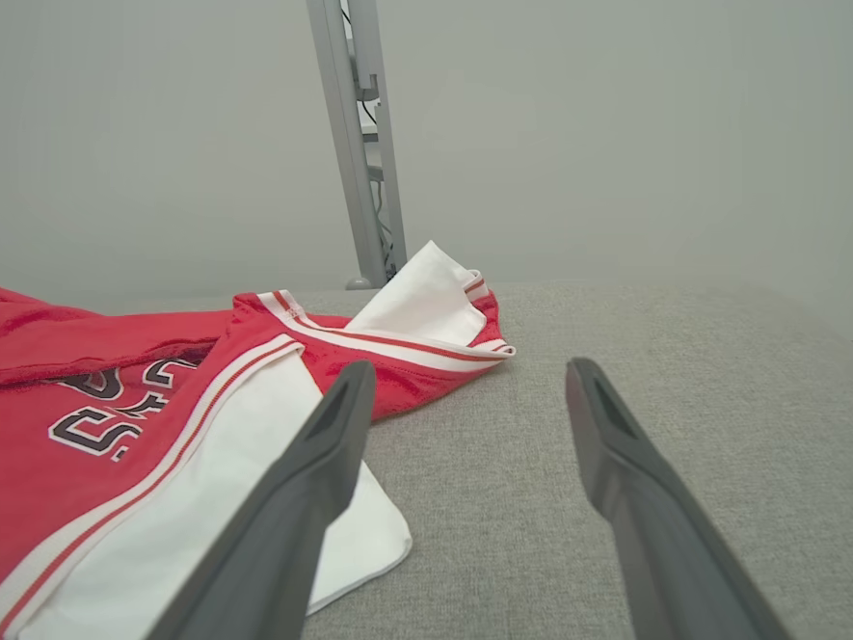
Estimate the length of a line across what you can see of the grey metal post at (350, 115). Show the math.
Physical size ≈ 7.2 cm
Endpoints: (329, 118), (389, 110)
Size in pixels = √((389 - 329)² + (118 - 110)²) = 61 px
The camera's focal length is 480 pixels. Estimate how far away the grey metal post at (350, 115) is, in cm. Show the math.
Depth = focal length × physical size / size in pixels = 480 × 7.2 / 61 = 56.7 cm
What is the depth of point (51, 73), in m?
0.532
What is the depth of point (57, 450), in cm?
22.0
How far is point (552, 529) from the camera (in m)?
0.189
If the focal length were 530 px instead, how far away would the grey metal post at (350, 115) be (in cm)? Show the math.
Depth = focal length × physical size / size in pixels = 530 × 7.2 / 61 = 62.6 cm
